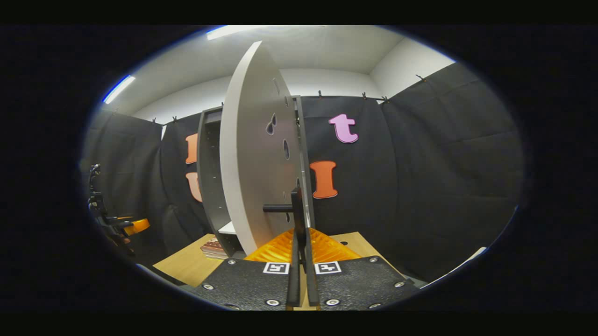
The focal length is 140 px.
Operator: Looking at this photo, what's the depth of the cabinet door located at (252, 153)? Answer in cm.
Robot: Around 12.7cm.
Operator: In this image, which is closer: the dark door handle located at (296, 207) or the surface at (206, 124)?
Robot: The dark door handle located at (296, 207).
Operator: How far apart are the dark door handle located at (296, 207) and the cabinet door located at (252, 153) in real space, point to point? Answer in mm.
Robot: Around 71mm.
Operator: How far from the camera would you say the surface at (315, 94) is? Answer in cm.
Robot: Around 109.3cm.
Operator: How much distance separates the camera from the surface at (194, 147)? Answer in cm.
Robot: Around 89.3cm.
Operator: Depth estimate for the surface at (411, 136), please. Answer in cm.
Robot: Around 76.0cm.
